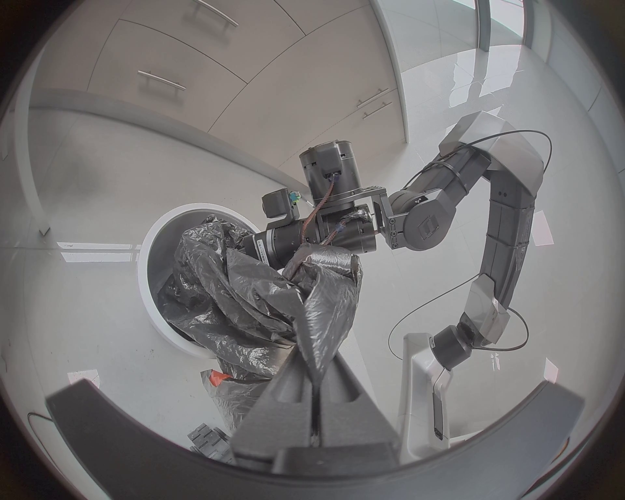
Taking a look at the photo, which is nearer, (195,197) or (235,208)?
(195,197)

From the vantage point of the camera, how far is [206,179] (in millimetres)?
538

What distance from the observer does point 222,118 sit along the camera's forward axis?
0.437 m

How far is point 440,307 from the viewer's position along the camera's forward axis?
74.2cm

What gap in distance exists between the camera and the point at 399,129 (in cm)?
72.1

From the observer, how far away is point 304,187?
111.8 centimetres

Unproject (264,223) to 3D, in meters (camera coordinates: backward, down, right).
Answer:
(-0.739, -0.122, -0.215)

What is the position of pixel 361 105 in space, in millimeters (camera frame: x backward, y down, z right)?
(-545, -594, 199)

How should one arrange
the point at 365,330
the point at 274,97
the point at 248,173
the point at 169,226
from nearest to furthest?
1. the point at 169,226
2. the point at 274,97
3. the point at 248,173
4. the point at 365,330

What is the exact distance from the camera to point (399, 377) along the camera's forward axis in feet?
2.721

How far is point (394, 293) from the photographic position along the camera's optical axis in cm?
87.6

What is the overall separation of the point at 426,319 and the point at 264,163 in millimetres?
1175

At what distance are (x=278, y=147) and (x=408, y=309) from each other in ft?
3.434

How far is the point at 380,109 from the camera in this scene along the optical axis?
57.1cm

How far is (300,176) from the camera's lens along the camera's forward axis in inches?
36.00

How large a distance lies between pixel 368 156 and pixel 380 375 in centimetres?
137.3

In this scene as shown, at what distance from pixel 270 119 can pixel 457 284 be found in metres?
1.131

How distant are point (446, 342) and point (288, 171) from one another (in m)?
0.929

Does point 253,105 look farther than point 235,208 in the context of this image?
No

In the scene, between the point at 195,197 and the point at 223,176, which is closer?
the point at 195,197

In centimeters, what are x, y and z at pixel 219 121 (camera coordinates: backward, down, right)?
(-44.3, -44.0, -31.8)

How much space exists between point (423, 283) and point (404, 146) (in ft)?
2.588

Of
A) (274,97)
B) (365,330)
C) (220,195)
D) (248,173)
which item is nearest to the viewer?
(274,97)
